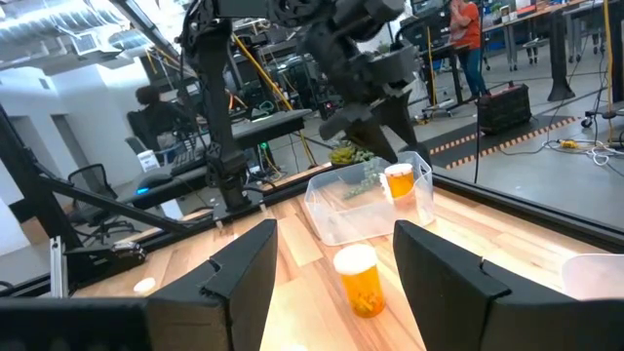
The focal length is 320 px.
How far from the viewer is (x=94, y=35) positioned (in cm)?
427.1

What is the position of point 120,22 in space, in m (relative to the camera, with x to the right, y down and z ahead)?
(-2.393, -1.945, 3.939)

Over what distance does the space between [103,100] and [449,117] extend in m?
4.963

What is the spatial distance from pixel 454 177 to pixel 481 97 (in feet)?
9.964

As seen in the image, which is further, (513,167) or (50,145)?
(50,145)

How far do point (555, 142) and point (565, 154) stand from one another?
0.835ft

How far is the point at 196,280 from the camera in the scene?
0.064 m

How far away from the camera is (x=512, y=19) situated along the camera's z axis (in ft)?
14.502

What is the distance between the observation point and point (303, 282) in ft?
1.440

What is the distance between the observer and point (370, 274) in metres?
0.325

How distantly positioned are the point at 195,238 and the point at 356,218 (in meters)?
0.413

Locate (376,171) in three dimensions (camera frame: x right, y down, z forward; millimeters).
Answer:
(131, -11, 615)

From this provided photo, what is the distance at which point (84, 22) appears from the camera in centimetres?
379.9

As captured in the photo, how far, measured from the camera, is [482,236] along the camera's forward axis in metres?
0.414

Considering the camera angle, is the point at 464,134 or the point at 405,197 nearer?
the point at 405,197

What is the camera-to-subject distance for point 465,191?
0.527m

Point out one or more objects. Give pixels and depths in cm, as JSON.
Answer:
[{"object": "bottle", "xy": [360, 279], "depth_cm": 32.1}]
